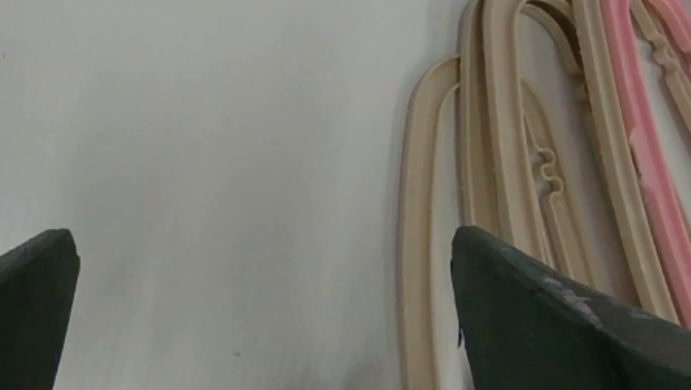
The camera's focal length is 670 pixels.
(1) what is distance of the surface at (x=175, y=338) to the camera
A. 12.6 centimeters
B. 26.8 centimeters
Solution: B.
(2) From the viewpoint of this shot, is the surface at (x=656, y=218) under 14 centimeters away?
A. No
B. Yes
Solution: A.
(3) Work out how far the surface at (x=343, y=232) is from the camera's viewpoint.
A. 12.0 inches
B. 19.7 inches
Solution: A.
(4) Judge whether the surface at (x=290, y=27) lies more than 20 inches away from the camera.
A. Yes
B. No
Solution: B.
